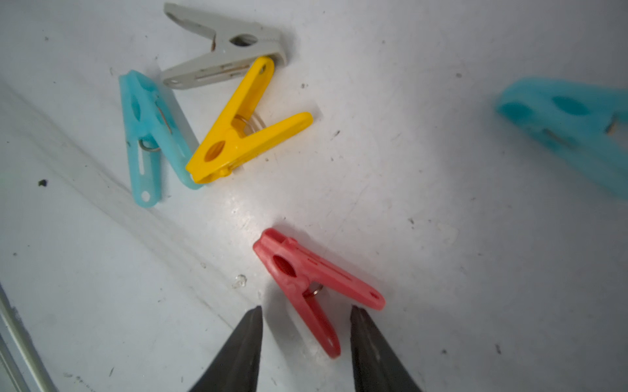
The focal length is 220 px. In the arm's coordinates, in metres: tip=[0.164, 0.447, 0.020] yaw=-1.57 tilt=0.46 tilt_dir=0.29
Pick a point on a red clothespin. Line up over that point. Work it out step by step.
Red clothespin: pixel (295, 267)
Spot straight below the gripper: (308, 321)
Gap right in the picture ≈ -0.005 m
Gap up in the picture ≈ 0.023 m
Picture right, in the arm's axes = (cos(yaw), sin(yaw)) = (cos(-1.57), sin(-1.57)) = (0.001, -1.000)
Picture up, in the arm's axes = (-sin(yaw), cos(yaw)) = (1.000, 0.001)
Move = gap right × picture right + gap up × picture up = -0.005 × (0.001, -1.000) + 0.023 × (1.000, 0.001) = (0.023, 0.005) m
New position = tip + move = (0.164, 0.447) + (0.023, 0.005) = (0.187, 0.452) m
Distance to move = √(0.023² + 0.005²) = 0.024 m
Already lined up (within 0.02 m)? 0.024 ≥ 0.02, so no
